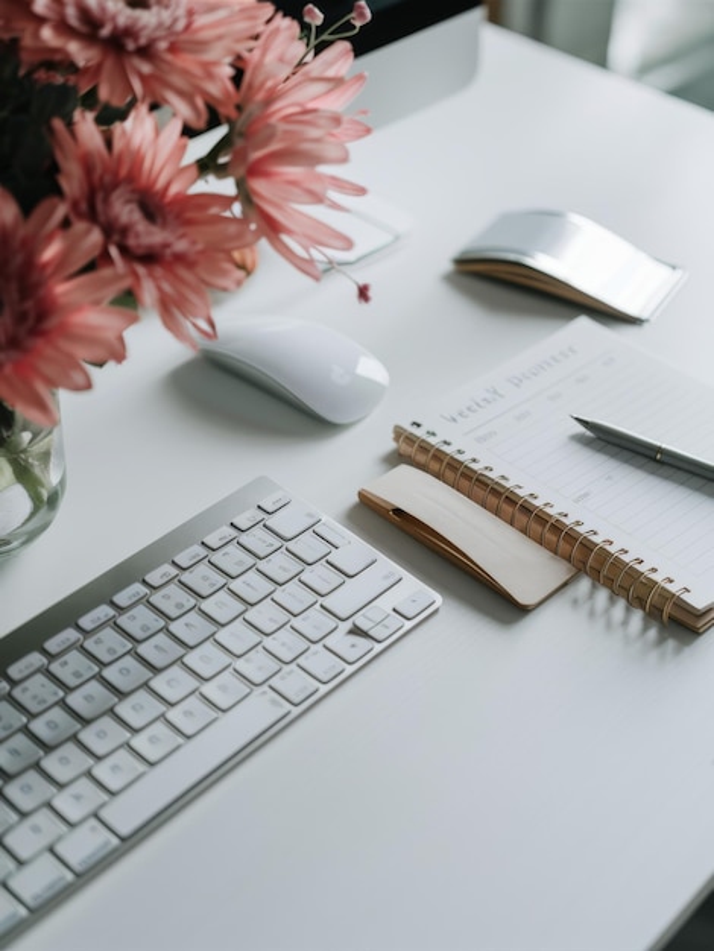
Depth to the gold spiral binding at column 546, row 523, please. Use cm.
I'd estimate 86.7 cm.
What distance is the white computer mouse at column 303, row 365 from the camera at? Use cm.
That's 94.8 cm.
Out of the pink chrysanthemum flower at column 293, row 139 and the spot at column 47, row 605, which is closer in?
The pink chrysanthemum flower at column 293, row 139 sits closer.
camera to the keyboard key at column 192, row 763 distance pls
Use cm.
That's 76.2 cm.
